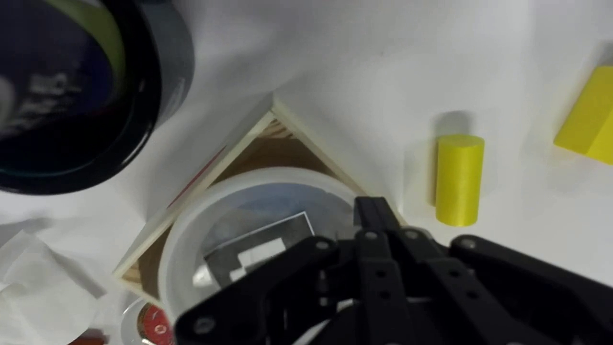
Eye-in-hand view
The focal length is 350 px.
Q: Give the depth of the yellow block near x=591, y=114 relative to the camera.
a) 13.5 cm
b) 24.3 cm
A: b)
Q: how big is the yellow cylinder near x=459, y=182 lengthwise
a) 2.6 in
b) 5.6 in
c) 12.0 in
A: a)
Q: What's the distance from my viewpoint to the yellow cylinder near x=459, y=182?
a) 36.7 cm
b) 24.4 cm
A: b)
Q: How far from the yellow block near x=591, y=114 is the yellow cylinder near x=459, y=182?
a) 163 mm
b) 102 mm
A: b)
